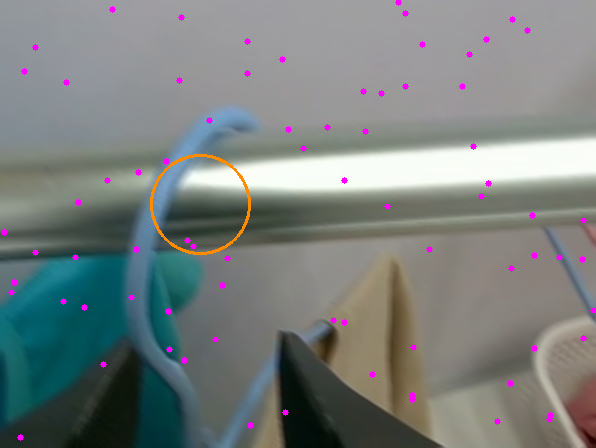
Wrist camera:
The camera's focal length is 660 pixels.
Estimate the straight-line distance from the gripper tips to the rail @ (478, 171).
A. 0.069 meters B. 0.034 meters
A
